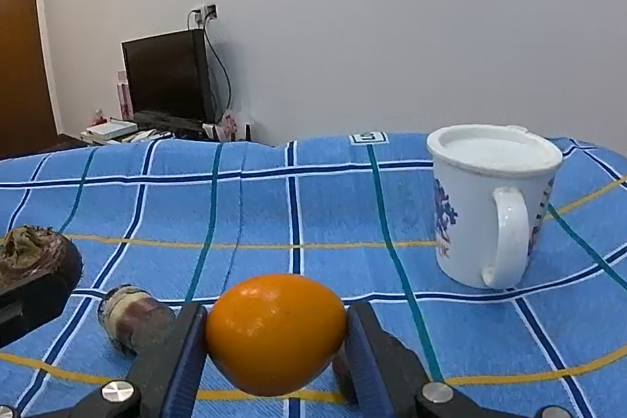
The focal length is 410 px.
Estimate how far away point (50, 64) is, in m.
3.763
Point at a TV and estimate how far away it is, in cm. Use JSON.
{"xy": [166, 66], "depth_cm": 192.1}
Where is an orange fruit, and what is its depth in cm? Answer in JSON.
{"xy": [274, 330], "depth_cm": 10.3}
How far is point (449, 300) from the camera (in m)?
0.252
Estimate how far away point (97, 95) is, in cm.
301.1
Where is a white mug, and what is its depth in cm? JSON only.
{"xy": [494, 175], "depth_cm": 22.2}
